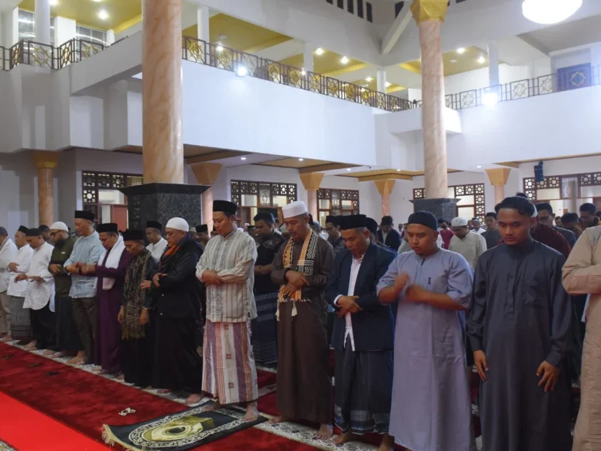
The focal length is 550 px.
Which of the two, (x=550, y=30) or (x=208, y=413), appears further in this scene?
(x=550, y=30)

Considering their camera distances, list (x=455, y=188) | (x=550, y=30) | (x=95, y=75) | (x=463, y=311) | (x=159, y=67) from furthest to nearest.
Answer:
1. (x=455, y=188)
2. (x=550, y=30)
3. (x=95, y=75)
4. (x=159, y=67)
5. (x=463, y=311)

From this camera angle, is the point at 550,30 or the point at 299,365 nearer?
the point at 299,365

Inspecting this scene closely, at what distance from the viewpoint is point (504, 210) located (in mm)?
2360

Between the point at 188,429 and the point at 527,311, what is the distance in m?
2.00

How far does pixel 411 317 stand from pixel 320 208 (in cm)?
1339

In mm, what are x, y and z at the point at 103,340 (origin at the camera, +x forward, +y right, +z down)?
(4450, -1631, 949)

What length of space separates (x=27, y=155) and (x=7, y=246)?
198 inches

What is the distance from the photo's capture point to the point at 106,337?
4.43 m

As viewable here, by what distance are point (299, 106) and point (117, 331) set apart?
7.33 meters

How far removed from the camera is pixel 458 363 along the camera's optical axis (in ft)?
8.25

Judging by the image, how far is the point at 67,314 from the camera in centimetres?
498

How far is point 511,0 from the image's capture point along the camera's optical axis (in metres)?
12.9

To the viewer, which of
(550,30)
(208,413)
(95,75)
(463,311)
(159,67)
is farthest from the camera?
(550,30)

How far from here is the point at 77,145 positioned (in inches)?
356

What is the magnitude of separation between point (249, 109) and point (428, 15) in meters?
3.86

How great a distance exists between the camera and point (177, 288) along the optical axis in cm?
378

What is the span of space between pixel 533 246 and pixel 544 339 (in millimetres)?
384

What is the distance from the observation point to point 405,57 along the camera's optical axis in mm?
14840

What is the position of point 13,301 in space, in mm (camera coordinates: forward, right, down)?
(5570, -2996, 786)

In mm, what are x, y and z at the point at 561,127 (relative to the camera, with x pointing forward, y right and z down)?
(11793, 5485, -2064)

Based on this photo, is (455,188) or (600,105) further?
(455,188)

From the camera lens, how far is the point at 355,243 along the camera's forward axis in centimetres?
288
